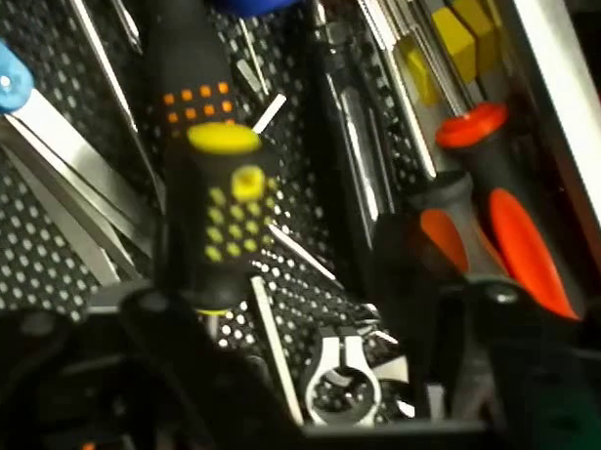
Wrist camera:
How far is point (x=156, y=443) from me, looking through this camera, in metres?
about 0.107 metres

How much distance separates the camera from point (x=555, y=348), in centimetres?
about 10.9 centimetres

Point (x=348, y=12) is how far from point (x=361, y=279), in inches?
about 5.1 inches

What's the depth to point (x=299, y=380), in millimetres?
about 375 millimetres

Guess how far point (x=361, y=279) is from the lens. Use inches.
about 14.6 inches

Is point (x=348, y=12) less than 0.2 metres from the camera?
no

